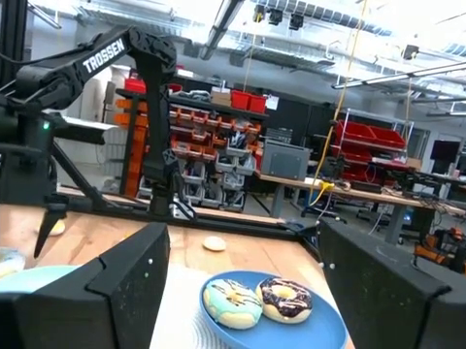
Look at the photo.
Which way should I jog the tool to line it up with the plate near column 319, row 333, left or right?
right

How far is the plate near column 319, row 333 beyond where the jaws currently end, along the gripper axis in cm? A rough figure will do. Say it as you would aloud.
twenty-two centimetres

Seen from my wrist camera, is the plate near column 319, row 333 above or below my line, and how far in cm? A rough figure will do. Say it as you would aloud.
down twenty-eight centimetres

